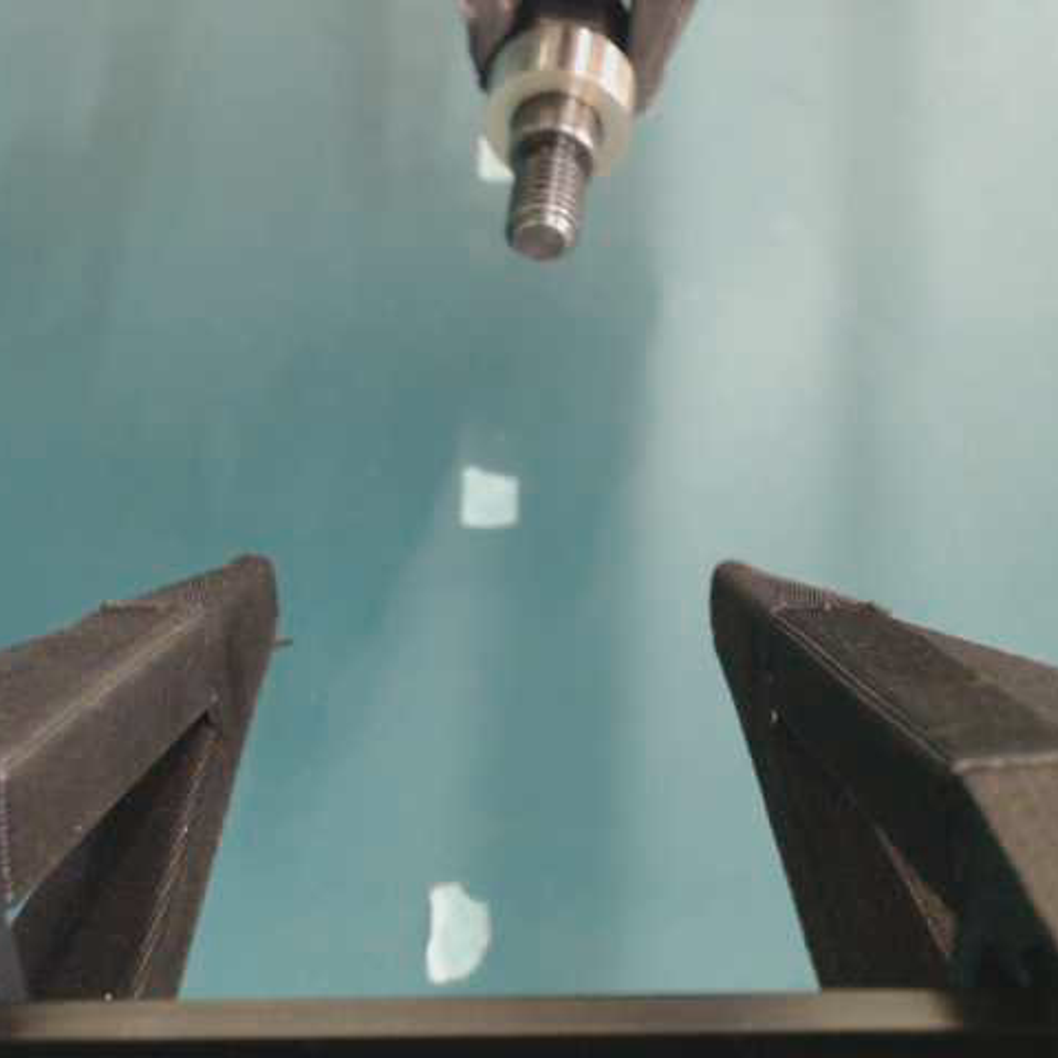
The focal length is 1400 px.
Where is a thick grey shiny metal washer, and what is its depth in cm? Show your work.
Pixel: (571, 60)
Edge pixels: (491, 86), (633, 104)
Size in pixels = sqrt((633 - 491)^2 + (104 - 86)^2) = 143 px
True size ≈ 2.0 cm
Distance from the camera = focal length * true size / size in pixels = 1400 * 2.0 / 143 = 19.6 cm
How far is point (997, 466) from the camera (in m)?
0.293
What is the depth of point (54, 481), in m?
0.266
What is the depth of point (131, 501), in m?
0.267
